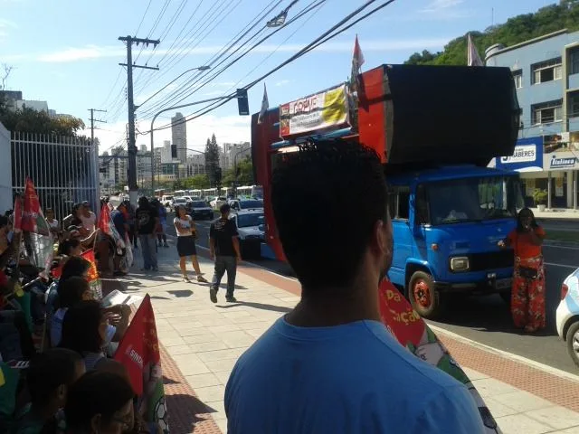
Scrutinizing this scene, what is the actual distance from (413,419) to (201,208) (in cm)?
4320

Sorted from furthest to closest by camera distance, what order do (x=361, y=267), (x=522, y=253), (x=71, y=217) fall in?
(x=71, y=217)
(x=522, y=253)
(x=361, y=267)

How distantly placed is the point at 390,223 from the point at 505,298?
8.91 metres

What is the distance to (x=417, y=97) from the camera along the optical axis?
9.20 m

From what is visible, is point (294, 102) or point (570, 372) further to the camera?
point (294, 102)

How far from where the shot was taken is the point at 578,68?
139ft

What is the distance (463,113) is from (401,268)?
272 centimetres

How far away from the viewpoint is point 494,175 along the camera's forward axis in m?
9.25

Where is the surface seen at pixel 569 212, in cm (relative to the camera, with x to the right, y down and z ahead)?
(1906, -28, 3997)

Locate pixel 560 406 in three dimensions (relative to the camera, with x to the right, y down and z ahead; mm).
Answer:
(2482, 1736, 5379)

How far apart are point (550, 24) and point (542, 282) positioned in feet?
209

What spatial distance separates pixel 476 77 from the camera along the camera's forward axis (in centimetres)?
969

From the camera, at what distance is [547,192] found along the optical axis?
45.0 m

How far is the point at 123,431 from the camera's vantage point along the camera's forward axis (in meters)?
2.72

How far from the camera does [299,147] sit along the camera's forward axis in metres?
1.56

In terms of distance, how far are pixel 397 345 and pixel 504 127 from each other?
929 cm

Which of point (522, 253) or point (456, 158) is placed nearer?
point (522, 253)

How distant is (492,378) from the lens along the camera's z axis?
6.21 meters

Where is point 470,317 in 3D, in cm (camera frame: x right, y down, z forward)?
(293, 163, 948)

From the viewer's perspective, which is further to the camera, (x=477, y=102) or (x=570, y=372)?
(x=477, y=102)

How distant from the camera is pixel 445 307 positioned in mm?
9172

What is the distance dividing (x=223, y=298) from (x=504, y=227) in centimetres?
513

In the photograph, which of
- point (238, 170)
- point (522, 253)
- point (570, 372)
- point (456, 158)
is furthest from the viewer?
point (238, 170)
